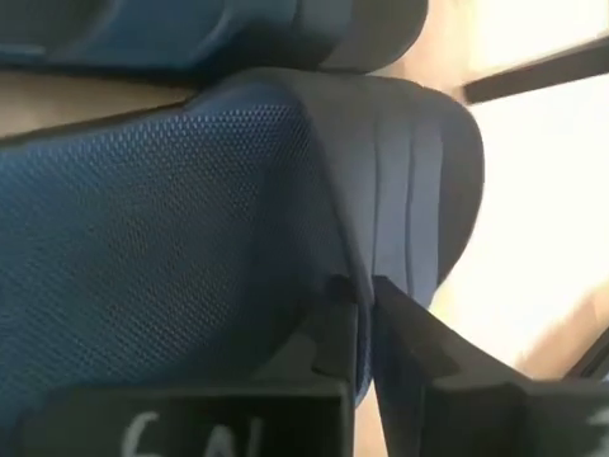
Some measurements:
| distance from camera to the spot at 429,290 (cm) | 13.8 |
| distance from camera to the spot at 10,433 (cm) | 10.1 |
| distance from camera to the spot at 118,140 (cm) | 10.4 |
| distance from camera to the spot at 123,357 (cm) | 10.8 |
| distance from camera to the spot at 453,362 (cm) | 6.0 |
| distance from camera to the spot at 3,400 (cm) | 10.0 |
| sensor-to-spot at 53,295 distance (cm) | 10.2 |
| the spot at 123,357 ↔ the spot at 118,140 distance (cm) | 5.5 |
